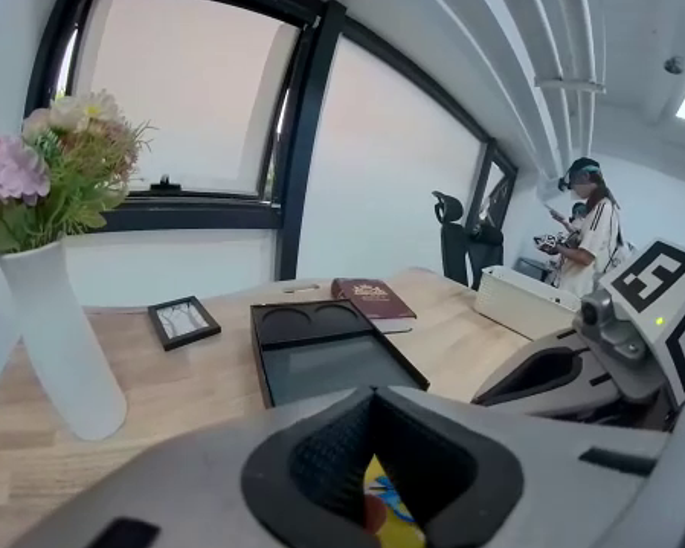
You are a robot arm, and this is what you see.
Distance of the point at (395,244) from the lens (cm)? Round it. I'd say 145 centimeters.
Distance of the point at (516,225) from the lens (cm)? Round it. I'd say 232 centimeters.
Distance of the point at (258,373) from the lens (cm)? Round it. I'd say 32 centimeters.
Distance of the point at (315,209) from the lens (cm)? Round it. I'd say 104 centimeters.
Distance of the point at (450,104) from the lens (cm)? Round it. I'd say 121 centimeters.
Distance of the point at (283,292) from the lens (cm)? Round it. I'd say 64 centimeters.
